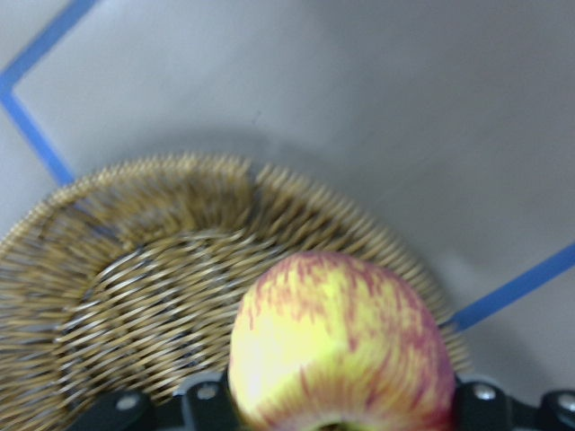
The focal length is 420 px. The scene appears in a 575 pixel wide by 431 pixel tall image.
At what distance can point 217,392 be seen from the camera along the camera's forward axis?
0.11m

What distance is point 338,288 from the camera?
112 millimetres

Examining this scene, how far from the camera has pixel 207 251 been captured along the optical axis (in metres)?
0.22

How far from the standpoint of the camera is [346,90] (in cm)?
20.2

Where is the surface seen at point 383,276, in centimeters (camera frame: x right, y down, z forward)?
(2.6, 1.8, 12.3)

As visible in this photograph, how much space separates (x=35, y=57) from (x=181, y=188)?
11.0cm

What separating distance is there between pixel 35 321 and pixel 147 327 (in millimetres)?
61

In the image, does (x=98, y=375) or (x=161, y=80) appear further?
(x=98, y=375)

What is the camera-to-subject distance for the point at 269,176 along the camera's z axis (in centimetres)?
19.1

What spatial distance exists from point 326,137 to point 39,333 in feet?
0.62

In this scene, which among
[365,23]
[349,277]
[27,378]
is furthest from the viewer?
[27,378]

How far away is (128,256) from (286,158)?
0.10m

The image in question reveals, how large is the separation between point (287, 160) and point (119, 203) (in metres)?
0.08

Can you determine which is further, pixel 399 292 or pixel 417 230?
pixel 417 230

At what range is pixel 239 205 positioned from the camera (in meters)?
0.20

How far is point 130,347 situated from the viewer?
0.23 meters

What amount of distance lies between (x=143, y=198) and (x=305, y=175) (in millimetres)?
80

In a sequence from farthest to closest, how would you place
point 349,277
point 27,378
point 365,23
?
point 27,378
point 365,23
point 349,277

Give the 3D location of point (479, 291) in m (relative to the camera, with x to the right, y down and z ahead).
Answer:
(0.093, 0.039, 0.213)

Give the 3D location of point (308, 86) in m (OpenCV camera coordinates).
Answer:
(0.006, -0.063, 0.204)

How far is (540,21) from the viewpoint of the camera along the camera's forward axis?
0.18m

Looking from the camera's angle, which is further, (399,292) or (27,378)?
(27,378)

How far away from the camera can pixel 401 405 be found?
102 mm
